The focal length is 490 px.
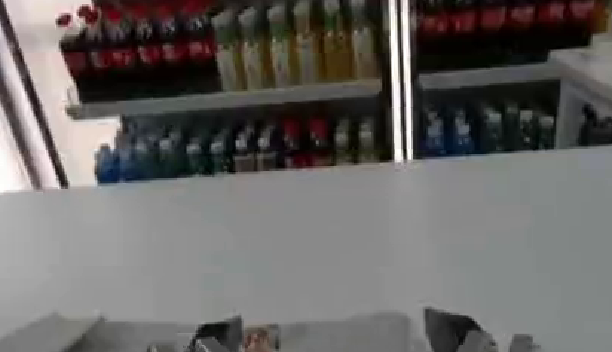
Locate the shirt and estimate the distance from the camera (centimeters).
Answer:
(28,349), 33.9 centimeters

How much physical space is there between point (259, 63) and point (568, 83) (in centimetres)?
74.8

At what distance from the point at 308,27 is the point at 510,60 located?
516 millimetres

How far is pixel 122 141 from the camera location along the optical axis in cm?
163.0

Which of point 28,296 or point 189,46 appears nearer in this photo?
point 28,296

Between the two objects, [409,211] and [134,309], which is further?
[409,211]

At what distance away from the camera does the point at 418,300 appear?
0.348 meters

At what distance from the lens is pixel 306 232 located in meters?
0.459

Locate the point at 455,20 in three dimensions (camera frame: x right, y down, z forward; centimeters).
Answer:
(37.1, -38.3, 124.4)

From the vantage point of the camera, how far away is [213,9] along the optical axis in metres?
1.384

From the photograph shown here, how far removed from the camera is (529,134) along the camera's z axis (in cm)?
128.4

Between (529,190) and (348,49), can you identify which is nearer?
(529,190)

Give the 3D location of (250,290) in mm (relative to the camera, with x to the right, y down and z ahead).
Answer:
(-44, 91, 385)

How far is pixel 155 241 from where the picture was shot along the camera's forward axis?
47.9 centimetres

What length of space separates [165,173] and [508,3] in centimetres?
102.6

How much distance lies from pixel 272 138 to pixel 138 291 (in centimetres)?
105.2

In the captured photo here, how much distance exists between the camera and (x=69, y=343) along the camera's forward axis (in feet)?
1.111

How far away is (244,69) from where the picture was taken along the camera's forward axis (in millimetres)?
1346
